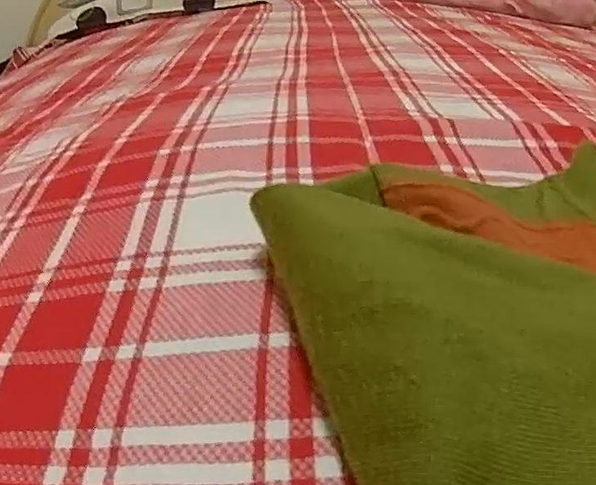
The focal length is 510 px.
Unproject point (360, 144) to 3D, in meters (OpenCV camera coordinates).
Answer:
(0.037, -0.060, 0.296)

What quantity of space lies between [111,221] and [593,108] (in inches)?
16.34

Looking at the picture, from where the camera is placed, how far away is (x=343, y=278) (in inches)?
5.68

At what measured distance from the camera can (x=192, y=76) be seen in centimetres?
50.5

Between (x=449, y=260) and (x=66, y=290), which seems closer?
(x=449, y=260)

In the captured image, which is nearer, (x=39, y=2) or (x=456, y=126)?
(x=456, y=126)

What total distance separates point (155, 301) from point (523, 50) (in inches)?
24.18

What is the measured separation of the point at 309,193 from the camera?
183 millimetres

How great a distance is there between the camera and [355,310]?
0.14 meters

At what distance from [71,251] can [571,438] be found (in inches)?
8.64

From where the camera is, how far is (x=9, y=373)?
0.528ft

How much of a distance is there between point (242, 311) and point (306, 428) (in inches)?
2.22

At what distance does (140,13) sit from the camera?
112.1cm

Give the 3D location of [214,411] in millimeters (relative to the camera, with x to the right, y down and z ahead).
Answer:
(-25, 50, 141)

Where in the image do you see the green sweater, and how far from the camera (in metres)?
(582, 402), 0.109 metres

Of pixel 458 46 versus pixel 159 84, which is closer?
pixel 159 84

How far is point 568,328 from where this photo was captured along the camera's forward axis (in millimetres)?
131

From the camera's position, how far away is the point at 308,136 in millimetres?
310
